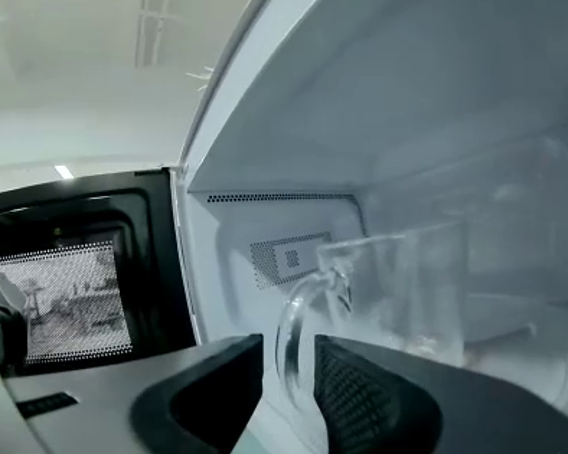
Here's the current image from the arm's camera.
How far is the point at (100, 107) from where the picture was taken? (in mm) Approximately 1812 mm.
Please determine whether the point at (202, 105) is closer to the camera than the point at (192, 69). Yes.
How far from the point at (123, 101) is the point at (202, 105)? (in mm) Approximately 2880 mm.
What's the z-distance of the point at (201, 322) from the camera? (in mm) Approximately 183 mm.
